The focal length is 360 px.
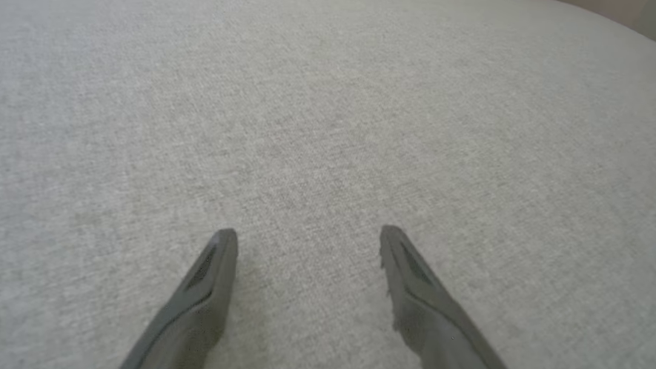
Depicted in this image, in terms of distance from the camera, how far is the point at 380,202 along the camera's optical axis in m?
0.14

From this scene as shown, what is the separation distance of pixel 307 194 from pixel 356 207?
0.02 metres

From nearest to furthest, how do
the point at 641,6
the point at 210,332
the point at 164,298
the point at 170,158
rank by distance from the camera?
1. the point at 210,332
2. the point at 164,298
3. the point at 170,158
4. the point at 641,6

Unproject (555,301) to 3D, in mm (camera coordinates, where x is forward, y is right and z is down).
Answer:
(124, 78, 40)

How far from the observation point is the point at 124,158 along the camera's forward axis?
0.13m

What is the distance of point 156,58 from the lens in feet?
0.59

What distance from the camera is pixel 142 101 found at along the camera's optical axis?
152 mm

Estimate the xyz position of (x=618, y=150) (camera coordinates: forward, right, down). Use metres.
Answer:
(0.206, 0.160, -0.018)

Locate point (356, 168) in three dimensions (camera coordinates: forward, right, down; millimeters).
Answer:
(151, 12, -6)

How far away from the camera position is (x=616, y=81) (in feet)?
0.93

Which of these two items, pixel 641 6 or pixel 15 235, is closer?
pixel 15 235

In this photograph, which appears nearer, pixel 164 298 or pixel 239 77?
pixel 164 298

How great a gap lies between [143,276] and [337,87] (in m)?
0.13

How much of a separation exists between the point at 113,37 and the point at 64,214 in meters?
0.12

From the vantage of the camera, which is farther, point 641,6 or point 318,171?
point 641,6

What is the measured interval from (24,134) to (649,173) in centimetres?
29.1

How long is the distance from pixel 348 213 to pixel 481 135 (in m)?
0.09

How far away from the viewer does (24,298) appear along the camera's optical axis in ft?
0.29

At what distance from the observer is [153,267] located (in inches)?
4.02

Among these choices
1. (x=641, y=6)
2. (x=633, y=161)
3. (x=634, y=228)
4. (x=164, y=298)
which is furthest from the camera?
(x=641, y=6)

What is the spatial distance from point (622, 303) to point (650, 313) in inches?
0.43

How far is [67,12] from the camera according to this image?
196mm

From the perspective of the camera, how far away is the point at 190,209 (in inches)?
4.68
